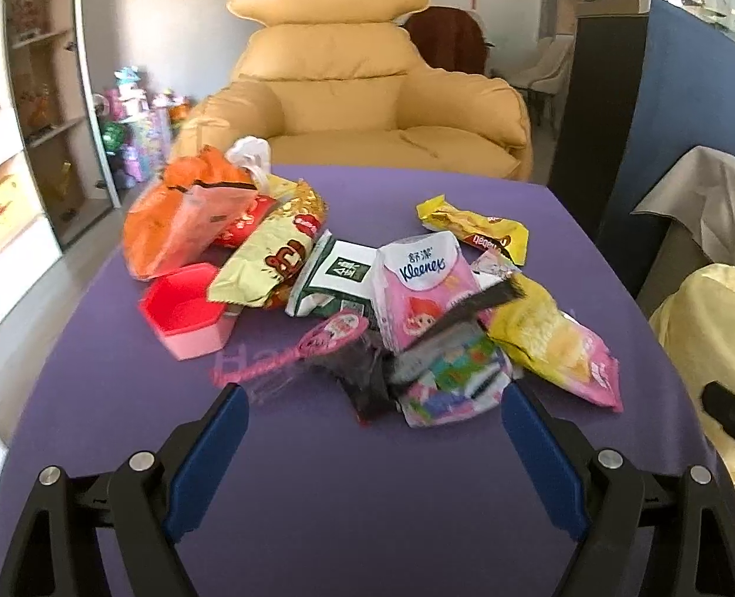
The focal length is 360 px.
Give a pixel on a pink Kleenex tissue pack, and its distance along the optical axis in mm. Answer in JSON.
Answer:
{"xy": [424, 284], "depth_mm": 217}

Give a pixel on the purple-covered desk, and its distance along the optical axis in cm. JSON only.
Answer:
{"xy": [319, 507], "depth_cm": 16.4}

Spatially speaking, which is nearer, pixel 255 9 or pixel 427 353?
pixel 427 353

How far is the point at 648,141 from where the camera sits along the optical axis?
1.611ft

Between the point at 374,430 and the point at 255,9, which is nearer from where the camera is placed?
the point at 374,430

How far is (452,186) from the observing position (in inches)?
17.58

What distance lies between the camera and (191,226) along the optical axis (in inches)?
9.14

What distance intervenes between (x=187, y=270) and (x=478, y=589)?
0.915 feet

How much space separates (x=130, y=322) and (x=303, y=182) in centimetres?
19.1

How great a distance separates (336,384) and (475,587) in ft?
0.488

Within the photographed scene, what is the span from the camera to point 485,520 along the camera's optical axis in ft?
0.520

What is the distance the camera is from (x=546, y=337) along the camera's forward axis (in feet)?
0.706

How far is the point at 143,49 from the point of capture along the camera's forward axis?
5.170 ft

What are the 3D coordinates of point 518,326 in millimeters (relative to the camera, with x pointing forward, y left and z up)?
(197, -88, -17)

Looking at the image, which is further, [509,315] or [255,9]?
[255,9]

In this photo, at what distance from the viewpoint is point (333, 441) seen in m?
0.194

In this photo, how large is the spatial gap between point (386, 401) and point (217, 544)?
0.399 ft

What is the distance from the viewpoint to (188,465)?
7.0 centimetres

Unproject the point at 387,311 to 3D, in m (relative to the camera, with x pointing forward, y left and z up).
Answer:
(0.212, -0.012, -0.008)
